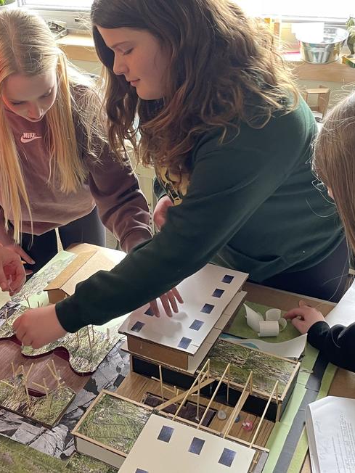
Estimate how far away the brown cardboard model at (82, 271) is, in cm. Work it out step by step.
Endpoints: (49, 302), (125, 253)
Physical size ≈ 23.0 cm
Size in pixels = √((125 − 49)² + (302 − 253)²) = 90 px
Focal length ≈ 600 px
Distance from the camera = focal length × physical size / size in pixels = 600 × 23.0 / 90 = 153.3 cm
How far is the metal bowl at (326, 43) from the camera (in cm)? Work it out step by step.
Endpoints: (298, 38), (347, 38)
Physical size ≈ 19.0 cm
Size in pixels = 347 − 298 = 49 px
Distance from the camera = focal length × physical size / size in pixels = 600 × 19.0 / 49 = 232.7 cm
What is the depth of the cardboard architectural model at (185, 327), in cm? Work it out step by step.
Endpoints: (215, 265), (150, 359)
Physical size ≈ 22.3 cm
Size in pixels = √((215 − 150)² + (359 − 265)²) = 114 px
Distance from the camera = focal length × physical size / size in pixels = 600 × 22.3 / 114 = 117.4 cm
